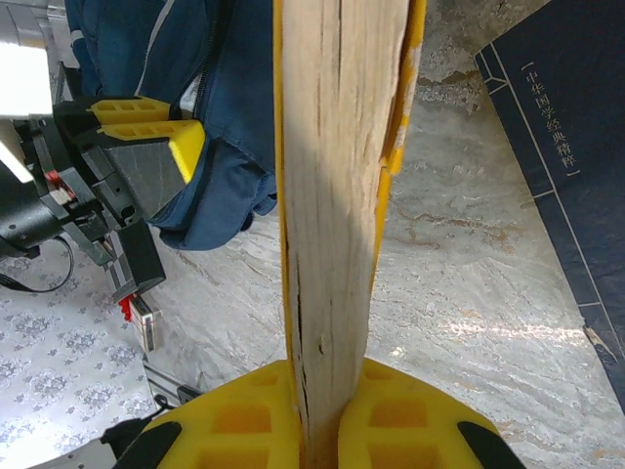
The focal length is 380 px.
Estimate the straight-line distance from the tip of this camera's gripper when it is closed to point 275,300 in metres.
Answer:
0.265

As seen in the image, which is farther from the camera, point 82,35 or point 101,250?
point 82,35

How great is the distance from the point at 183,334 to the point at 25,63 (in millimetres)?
465

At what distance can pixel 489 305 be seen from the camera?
200mm

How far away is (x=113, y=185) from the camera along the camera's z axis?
9.01 inches

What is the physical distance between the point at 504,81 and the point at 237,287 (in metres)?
0.318

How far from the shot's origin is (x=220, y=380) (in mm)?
507

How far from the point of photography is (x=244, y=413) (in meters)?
0.071

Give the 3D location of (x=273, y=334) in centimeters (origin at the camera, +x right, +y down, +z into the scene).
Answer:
(-3.9, 9.8, 37.3)

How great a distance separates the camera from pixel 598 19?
0.132m

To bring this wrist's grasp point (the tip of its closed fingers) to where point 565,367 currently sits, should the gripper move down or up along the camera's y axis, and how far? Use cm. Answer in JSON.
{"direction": "down", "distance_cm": 2.7}

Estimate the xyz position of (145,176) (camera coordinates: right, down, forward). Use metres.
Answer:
(-0.103, -0.036, 0.231)

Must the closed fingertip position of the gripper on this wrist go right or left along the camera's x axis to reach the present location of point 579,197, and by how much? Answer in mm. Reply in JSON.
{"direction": "right", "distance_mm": 105}

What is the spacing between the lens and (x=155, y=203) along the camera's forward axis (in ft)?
0.810

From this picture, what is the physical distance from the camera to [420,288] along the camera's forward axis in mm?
230

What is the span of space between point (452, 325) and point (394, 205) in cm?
7.8

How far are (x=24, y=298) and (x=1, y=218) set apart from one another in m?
0.611

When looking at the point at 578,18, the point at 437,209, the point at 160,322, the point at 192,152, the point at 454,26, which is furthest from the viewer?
the point at 160,322

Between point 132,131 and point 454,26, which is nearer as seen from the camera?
point 454,26

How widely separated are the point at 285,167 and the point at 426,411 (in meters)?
0.050

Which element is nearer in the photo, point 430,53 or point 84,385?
point 430,53

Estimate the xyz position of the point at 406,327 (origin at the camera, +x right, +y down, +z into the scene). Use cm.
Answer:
(6.0, 6.0, 24.5)

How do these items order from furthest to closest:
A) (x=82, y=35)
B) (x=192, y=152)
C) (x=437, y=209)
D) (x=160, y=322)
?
(x=160, y=322), (x=82, y=35), (x=192, y=152), (x=437, y=209)

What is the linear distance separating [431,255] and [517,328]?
2.26 inches

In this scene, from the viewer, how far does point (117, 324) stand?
2.555 feet

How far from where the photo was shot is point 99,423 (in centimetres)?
74.4

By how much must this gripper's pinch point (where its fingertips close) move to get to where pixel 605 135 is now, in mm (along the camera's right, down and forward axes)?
(106, -72, 45)
